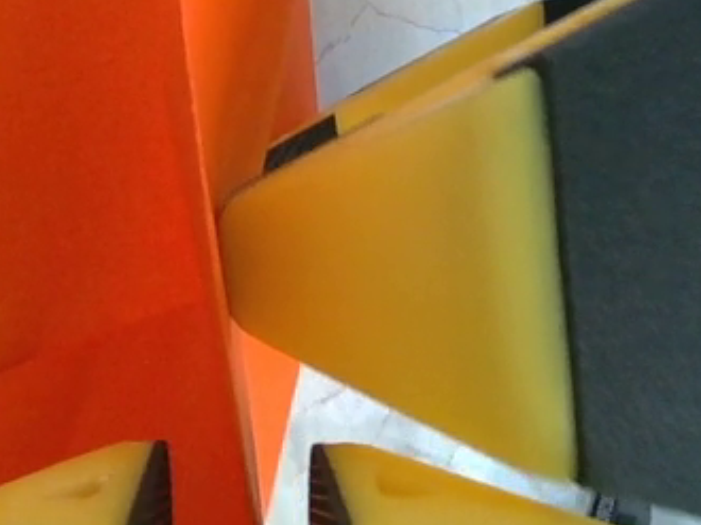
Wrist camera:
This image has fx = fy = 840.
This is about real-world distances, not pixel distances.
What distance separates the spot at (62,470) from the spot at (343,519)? 0.028 m
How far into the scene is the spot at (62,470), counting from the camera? 0.082 m
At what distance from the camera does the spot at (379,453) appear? 0.089 m
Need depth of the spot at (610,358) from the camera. 0.071 m
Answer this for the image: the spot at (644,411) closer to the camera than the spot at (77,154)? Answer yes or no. yes
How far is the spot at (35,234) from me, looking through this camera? 0.097 m
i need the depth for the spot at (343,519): 0.080 m
